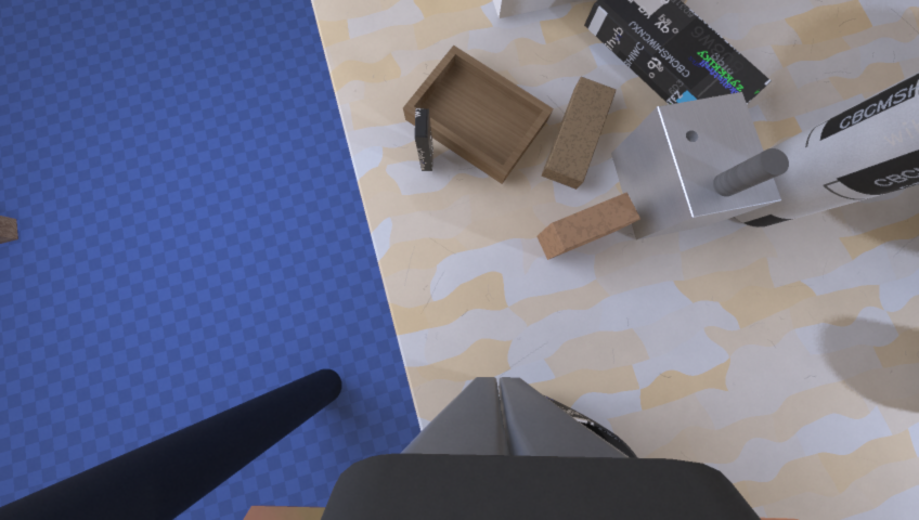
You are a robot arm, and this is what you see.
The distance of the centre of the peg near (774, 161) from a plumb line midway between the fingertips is 0.181 m.
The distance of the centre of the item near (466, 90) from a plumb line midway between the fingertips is 0.179 m.
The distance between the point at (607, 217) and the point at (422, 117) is 0.138 m.
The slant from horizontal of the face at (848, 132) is 90 deg.
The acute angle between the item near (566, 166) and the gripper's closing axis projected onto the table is 69 deg.
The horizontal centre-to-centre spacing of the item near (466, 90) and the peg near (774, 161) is 0.166 m.
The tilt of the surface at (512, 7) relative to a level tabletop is 90 deg.
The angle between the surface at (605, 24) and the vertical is 0 deg.
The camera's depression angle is 81 deg.
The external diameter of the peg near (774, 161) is 0.015 m.
